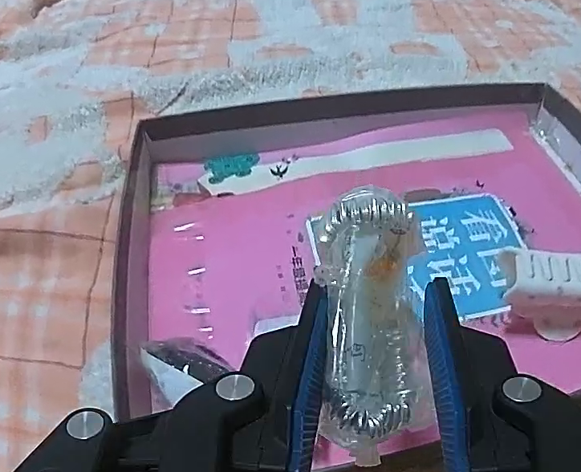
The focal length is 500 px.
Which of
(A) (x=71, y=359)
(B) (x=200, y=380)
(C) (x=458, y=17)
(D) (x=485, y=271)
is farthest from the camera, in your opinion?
(C) (x=458, y=17)

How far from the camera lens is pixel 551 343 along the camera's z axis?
226 mm

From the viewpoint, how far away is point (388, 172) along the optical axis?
316 mm

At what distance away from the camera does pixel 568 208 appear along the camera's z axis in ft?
0.951

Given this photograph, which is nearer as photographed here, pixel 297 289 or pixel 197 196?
pixel 297 289

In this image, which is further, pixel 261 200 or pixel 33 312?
pixel 261 200

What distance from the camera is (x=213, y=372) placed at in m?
0.177

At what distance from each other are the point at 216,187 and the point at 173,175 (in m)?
0.032

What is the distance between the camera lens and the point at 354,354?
0.106 meters

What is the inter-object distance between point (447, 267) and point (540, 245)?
6.5 cm

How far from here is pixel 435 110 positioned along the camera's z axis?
0.334 meters

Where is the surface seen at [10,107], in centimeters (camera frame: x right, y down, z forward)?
(-25.8, -10.5, 38.5)

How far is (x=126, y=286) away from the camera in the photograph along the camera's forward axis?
0.230 m

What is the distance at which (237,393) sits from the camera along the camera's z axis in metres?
0.082

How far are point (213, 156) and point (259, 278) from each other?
10.5 centimetres

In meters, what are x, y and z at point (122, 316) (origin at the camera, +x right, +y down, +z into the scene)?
(-0.077, 0.038, 0.216)

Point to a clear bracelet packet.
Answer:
[369,300]

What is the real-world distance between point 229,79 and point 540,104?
250mm
